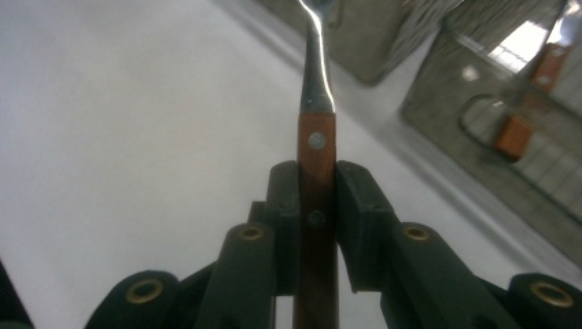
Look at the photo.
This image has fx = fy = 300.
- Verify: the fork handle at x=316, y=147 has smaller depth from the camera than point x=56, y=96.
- Yes
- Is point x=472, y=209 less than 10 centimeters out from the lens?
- No
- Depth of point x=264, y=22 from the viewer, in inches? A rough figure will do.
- Approx. 9 inches
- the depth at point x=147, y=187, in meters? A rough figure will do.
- Approx. 0.19 meters
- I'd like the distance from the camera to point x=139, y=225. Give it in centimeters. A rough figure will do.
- Approx. 18 centimeters
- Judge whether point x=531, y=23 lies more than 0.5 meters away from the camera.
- No
